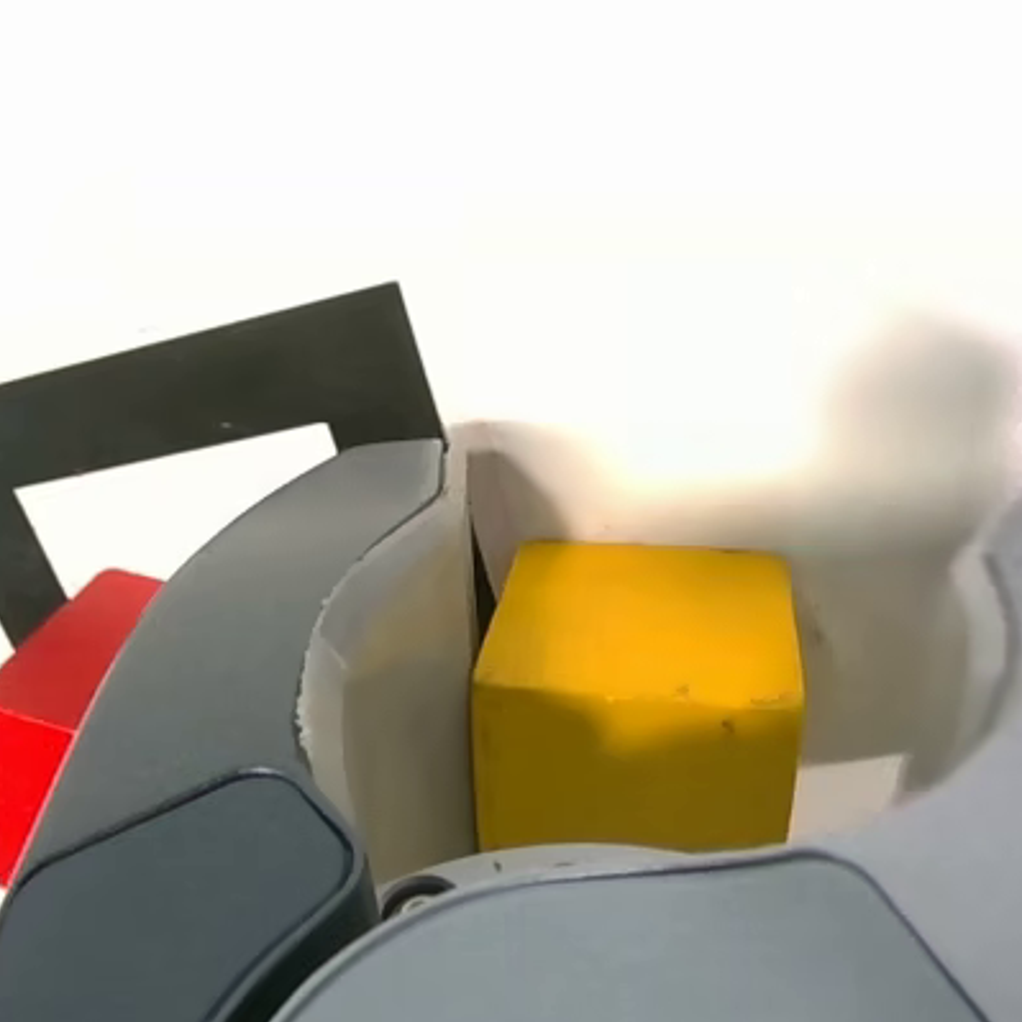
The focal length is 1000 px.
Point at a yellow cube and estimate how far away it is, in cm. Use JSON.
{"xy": [636, 690], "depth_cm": 12.1}
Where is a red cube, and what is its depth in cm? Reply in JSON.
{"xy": [55, 715], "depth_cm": 14.5}
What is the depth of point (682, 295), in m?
0.136
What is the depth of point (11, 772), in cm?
14.8
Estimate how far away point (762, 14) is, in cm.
11.9
